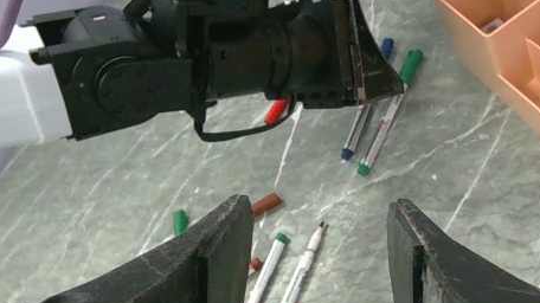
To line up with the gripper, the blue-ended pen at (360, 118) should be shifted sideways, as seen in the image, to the left.
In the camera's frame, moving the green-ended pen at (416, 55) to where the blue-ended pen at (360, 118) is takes 5.5 centimetres left, 6.3 centimetres down and 0.7 centimetres back.
